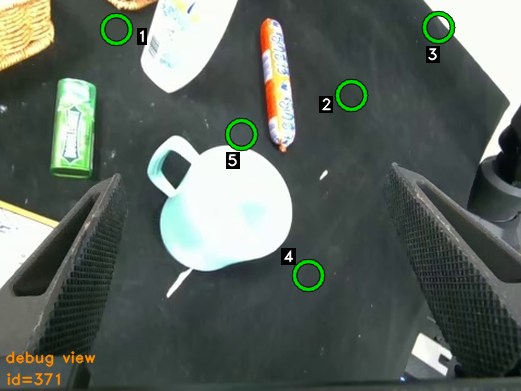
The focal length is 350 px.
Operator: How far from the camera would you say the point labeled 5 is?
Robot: ~36.6 cm.
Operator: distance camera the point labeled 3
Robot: ~66.7 cm.
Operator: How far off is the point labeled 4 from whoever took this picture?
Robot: ~34.8 cm.
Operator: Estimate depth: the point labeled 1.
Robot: ~33.2 cm.
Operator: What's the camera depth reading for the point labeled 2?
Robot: ~48.0 cm.
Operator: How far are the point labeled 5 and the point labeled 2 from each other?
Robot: ~19.3 cm.
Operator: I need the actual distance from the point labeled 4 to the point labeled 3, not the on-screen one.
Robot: ~57.0 cm.
